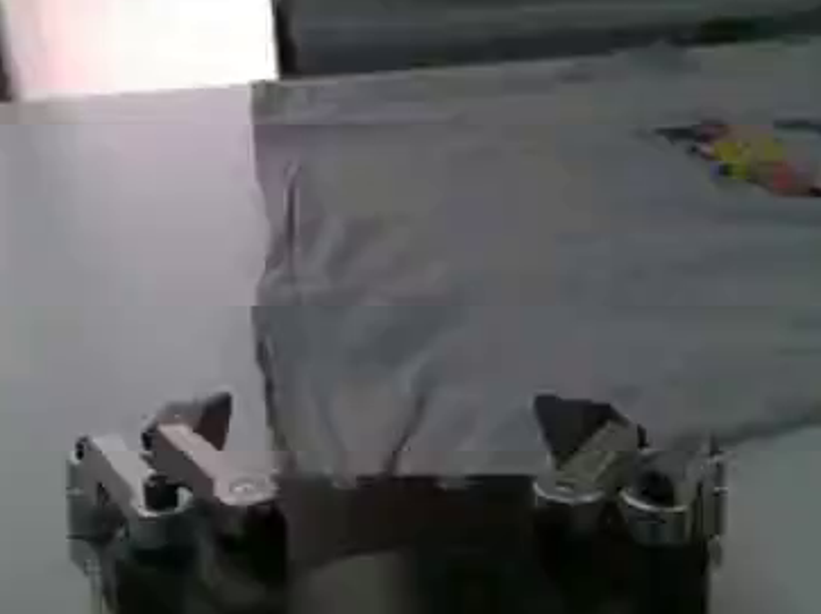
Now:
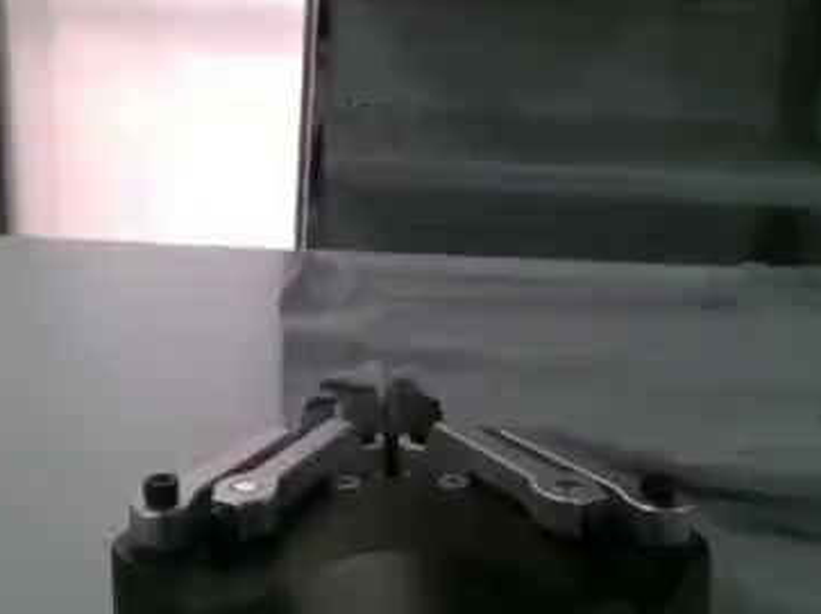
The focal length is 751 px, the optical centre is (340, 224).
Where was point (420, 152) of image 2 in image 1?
[376, 13]
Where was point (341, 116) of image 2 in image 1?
out of view
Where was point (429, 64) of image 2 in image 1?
out of view
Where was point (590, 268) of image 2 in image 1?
[490, 69]
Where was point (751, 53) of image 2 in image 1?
out of view
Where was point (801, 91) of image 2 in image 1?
out of view
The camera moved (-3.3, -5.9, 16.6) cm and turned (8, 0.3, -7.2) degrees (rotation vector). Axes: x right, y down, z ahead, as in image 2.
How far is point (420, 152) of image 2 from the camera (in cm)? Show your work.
Match in image 1: (376, 13)
Lens distortion: small
Without the rotation = (376, 13) rotated by (-8, -0.3, 7.2) degrees = (390, 128)
Shift in x = 390 − 420 = -30 px
Pixels from centre = 390 − 340 = 50 px
Depth = (focal length × move right − pixels from centre × move ahead) / shift = (751 × (-3.3) − 50 × 16.6) / (-30) = (-2478.3 − 830) / (-30) = -3308.3 / (-30) = 110.3 cm
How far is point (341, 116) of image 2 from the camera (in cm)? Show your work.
Match in image 1: out of view, so can't triangulate
Depth by eye ≈ 131.6 cm
